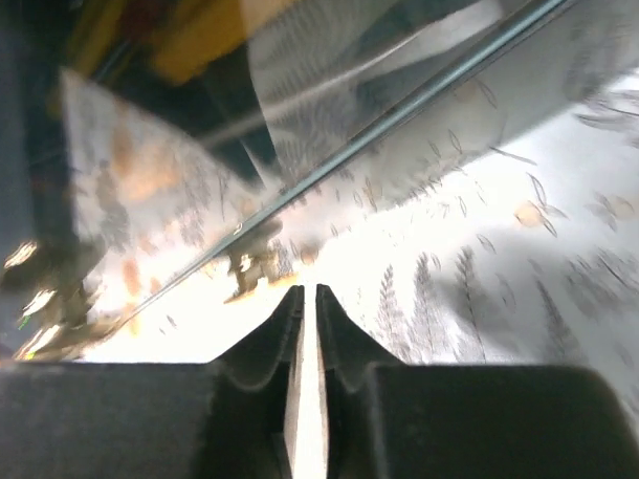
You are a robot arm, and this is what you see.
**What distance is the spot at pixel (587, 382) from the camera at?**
3.4 cm from the camera.

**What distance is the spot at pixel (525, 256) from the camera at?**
15.3 cm from the camera.

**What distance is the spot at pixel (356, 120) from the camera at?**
19.1 cm from the camera.

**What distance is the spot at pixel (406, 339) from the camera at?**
18.9 cm from the camera.

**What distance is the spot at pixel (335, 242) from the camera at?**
20.8 cm from the camera.

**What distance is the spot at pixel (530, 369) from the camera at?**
3.5 cm from the camera.

